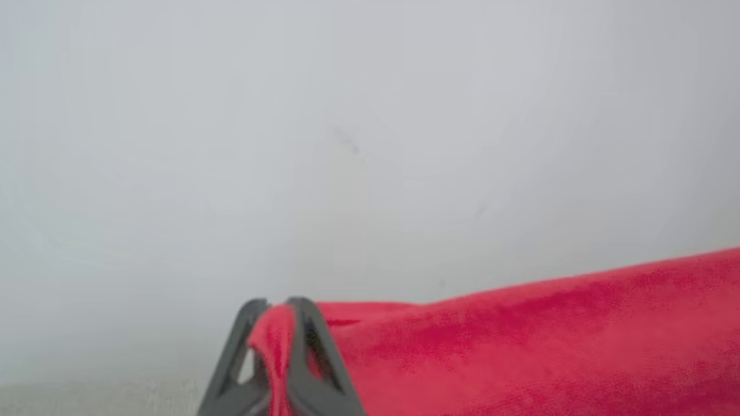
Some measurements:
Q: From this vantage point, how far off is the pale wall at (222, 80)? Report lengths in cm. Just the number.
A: 47.1
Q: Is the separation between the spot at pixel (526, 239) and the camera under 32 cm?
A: no
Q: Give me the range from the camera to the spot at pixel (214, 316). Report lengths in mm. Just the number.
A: 553
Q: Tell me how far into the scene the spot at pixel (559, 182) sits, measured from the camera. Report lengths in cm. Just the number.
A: 61.0
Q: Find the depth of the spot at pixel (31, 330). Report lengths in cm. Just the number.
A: 49.8
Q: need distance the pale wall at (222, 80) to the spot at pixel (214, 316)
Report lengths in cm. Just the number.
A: 25.2
